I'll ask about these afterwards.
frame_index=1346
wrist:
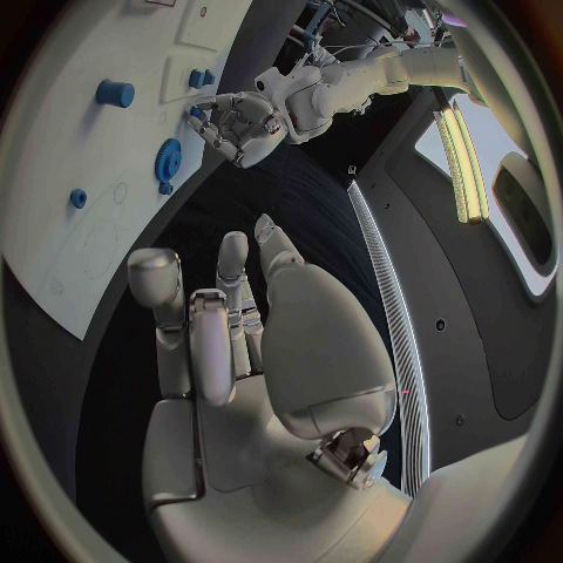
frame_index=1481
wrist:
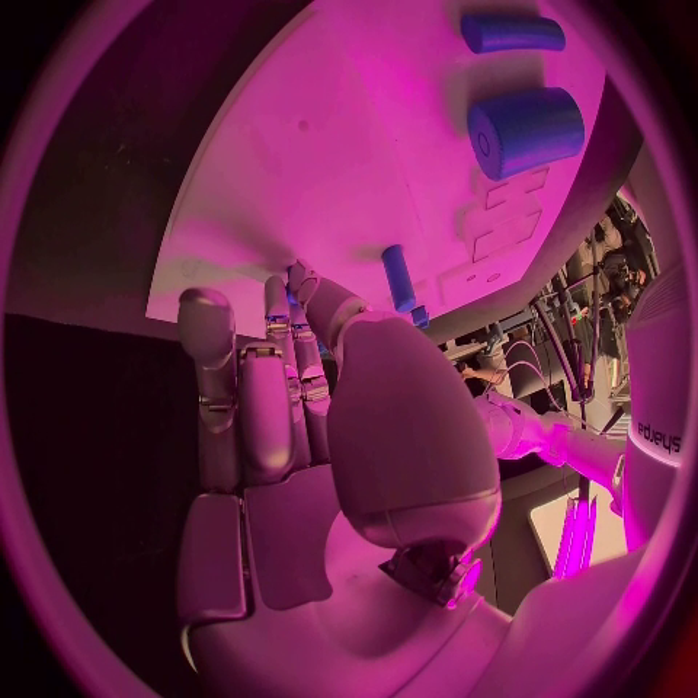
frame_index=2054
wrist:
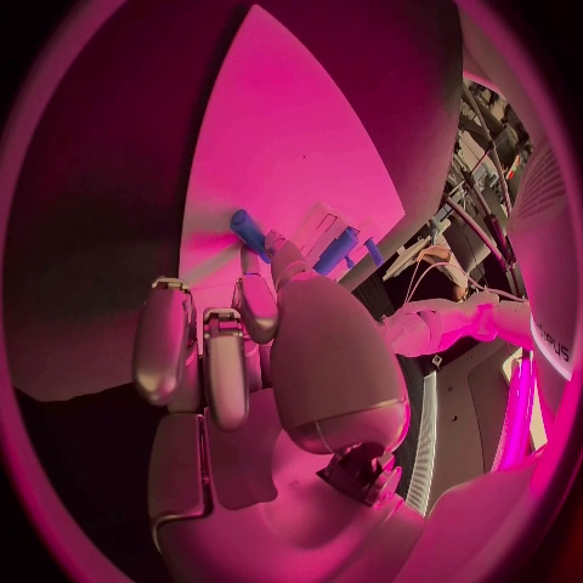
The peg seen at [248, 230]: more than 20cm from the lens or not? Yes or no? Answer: no
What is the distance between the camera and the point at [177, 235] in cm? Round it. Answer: 9
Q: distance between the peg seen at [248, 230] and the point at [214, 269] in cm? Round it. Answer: 5
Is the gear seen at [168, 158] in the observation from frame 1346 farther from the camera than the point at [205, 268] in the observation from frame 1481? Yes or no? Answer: yes
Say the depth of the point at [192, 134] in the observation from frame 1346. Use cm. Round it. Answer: 23
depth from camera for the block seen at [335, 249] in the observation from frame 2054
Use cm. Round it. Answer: 18
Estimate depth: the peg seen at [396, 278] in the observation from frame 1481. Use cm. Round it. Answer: 13
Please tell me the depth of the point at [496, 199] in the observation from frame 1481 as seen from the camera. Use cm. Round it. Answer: 9
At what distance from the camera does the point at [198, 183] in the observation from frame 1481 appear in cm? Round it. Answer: 6
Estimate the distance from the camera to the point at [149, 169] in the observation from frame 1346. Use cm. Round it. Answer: 16
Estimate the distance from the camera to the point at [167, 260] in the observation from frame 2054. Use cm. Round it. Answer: 10
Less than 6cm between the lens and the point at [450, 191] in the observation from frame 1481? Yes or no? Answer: no
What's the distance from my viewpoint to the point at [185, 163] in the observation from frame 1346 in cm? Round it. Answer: 25
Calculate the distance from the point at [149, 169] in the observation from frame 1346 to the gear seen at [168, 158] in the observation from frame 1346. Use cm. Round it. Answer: 3
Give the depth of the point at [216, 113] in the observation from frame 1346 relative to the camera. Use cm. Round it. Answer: 31
